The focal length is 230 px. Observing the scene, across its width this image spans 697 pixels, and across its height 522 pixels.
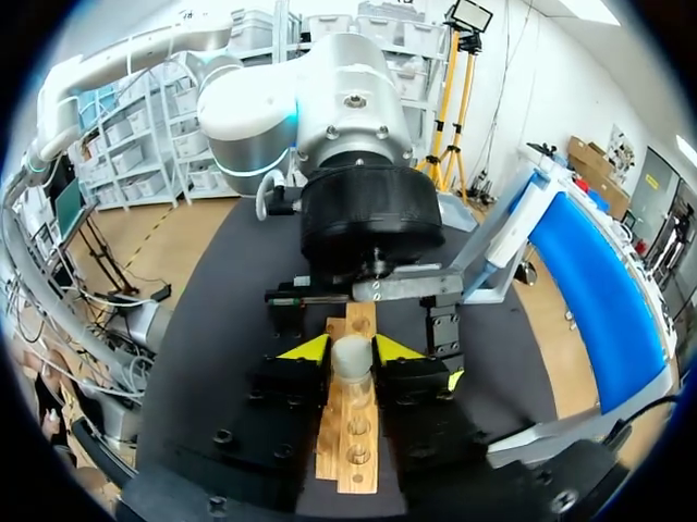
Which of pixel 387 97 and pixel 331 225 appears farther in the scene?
pixel 387 97

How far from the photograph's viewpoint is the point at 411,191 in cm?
8.6

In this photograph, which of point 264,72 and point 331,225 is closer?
point 331,225

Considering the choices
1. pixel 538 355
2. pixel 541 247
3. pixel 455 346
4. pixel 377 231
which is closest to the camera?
pixel 377 231

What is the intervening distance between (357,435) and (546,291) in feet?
6.455

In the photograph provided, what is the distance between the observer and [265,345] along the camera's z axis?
313 millimetres

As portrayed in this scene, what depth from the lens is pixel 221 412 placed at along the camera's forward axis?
0.223m

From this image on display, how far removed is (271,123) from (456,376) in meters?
0.264

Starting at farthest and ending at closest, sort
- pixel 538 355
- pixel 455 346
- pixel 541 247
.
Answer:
pixel 538 355 > pixel 541 247 > pixel 455 346

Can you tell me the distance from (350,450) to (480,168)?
272.7cm

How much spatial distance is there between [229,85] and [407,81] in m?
1.548

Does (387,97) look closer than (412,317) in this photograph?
Yes

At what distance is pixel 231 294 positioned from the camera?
37.5 centimetres

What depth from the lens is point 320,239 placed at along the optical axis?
8.9cm

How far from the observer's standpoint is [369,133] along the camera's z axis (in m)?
0.143

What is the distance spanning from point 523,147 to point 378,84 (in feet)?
7.803

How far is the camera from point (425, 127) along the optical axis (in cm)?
184.2

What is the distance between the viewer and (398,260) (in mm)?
123

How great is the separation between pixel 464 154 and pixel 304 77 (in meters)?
2.453

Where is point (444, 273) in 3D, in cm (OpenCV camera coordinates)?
(6.0, 1.3, 14.2)

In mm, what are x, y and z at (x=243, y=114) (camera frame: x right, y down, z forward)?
(-97, -123, 159)

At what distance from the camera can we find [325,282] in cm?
15.0

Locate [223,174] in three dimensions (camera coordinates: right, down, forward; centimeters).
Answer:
(-16.0, -9.8, 23.9)
